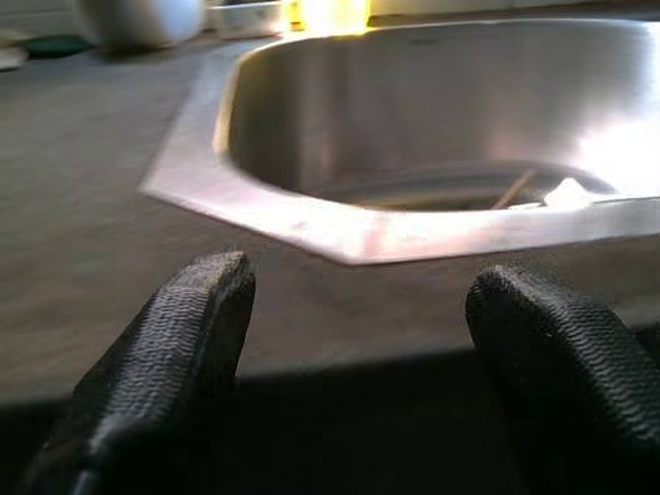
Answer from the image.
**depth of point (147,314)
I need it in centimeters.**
7.3 cm

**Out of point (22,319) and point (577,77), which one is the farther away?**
Point (577,77)

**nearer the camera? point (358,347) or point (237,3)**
Point (358,347)

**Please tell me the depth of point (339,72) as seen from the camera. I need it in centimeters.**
56.6 cm

